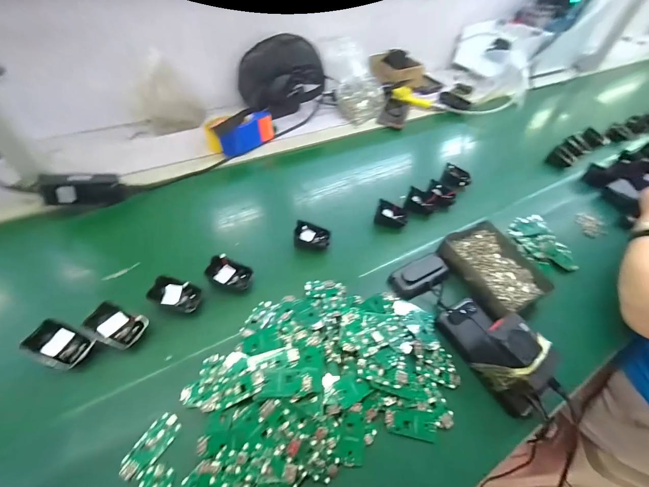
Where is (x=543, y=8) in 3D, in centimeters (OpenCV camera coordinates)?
(83.9, -89.8, 109.6)

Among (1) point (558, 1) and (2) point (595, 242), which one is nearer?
(2) point (595, 242)

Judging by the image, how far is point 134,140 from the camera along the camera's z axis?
731mm

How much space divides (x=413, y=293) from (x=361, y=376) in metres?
0.163

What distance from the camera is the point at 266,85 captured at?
86.4 cm

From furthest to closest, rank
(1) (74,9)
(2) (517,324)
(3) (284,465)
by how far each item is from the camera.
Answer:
1. (1) (74,9)
2. (2) (517,324)
3. (3) (284,465)

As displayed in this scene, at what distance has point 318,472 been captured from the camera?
32.0 centimetres

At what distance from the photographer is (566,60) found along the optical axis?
122.8 cm

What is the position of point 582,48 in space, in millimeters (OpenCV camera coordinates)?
(1066, -806, 1185)

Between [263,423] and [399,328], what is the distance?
0.218 metres

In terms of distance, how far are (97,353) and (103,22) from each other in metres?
0.793

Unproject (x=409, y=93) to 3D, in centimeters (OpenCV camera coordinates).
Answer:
(27.8, -49.1, 93.8)

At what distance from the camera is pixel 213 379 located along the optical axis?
0.361 metres

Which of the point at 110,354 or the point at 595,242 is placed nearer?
the point at 110,354

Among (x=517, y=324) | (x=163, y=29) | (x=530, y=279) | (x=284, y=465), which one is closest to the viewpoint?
(x=284, y=465)

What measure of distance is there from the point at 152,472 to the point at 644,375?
0.751 meters

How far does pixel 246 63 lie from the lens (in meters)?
0.790

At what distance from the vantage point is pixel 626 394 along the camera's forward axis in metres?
0.507

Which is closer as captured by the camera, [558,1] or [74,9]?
[74,9]

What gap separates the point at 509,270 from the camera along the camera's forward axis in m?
0.501

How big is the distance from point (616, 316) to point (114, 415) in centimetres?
78.5

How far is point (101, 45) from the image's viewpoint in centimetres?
71.2

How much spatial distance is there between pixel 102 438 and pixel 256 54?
0.884m
